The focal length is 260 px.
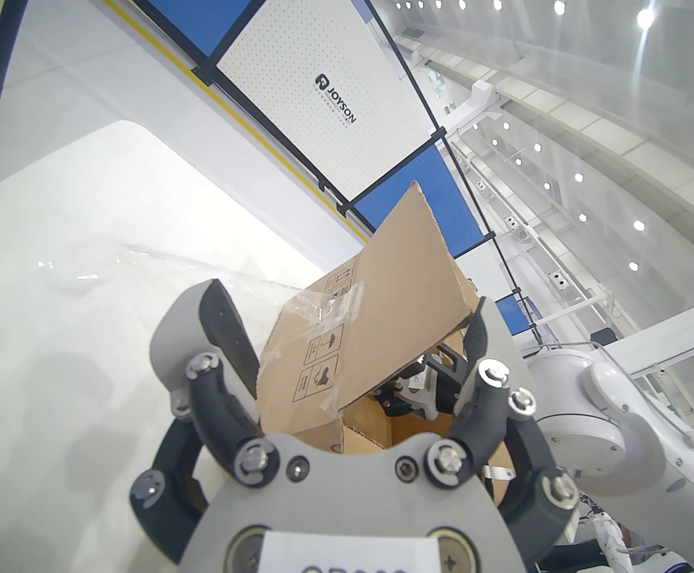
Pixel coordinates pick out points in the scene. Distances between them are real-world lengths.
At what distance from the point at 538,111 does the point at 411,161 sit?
7.248m

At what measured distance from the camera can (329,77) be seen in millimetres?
1769

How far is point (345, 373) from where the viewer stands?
199 mm

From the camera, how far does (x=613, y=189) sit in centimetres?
561.8

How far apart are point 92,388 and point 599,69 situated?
8993mm

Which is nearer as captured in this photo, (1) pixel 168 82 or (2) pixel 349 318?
(2) pixel 349 318

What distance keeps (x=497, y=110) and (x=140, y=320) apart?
10.532 metres

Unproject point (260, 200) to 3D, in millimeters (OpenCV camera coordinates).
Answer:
(-567, -519, 1552)

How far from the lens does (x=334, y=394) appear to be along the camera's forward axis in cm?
19.3

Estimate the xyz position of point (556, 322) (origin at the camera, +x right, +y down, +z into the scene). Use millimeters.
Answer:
(5048, 918, 6293)

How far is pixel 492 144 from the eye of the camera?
8.339m

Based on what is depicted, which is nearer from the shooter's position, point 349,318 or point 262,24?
point 349,318

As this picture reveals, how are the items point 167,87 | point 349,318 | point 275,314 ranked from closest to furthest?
point 349,318
point 275,314
point 167,87

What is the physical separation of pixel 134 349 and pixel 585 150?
9.000 metres

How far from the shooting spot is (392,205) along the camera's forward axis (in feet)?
8.634

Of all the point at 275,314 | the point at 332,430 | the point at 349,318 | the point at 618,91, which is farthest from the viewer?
the point at 618,91

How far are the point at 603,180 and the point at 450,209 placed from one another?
19.943ft

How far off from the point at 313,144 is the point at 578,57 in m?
7.745

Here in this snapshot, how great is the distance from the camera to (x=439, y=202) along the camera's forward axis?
8.614ft

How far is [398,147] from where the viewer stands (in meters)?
2.196

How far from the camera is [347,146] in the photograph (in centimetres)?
214.4

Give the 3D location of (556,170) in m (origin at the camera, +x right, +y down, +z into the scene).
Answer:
(5.503, -3.146, 6.762)
